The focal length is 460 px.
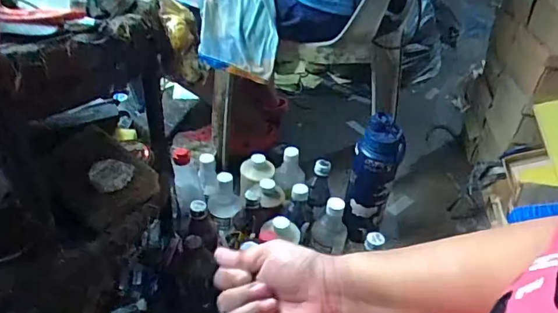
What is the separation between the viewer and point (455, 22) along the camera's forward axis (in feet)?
6.660

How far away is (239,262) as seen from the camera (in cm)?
40.3

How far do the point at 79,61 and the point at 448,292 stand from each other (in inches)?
15.63

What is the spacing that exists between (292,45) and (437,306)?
2.081 ft

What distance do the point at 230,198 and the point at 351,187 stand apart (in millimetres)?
245

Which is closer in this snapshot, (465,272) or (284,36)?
(465,272)

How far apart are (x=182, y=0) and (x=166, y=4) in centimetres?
32.6

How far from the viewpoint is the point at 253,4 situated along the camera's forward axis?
2.749ft

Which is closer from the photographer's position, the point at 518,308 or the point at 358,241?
the point at 518,308

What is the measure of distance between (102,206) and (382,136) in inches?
20.32

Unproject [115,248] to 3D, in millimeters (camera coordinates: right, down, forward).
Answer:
(-218, 122, 606)

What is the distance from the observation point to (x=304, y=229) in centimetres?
88.3

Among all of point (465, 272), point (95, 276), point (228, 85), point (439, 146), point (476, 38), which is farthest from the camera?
point (476, 38)

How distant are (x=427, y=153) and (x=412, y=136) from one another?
0.077 metres

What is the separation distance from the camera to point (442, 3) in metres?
1.804

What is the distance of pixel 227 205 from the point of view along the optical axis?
2.984 feet

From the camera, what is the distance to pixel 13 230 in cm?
55.9

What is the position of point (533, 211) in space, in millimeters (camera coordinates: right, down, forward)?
(440, 95, 790)

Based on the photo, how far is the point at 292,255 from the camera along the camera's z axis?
384mm

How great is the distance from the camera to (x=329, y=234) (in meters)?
0.877

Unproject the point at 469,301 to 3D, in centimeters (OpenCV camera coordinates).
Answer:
(14.4, 11.0, 34.6)

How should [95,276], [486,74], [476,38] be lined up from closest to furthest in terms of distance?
[95,276] < [486,74] < [476,38]
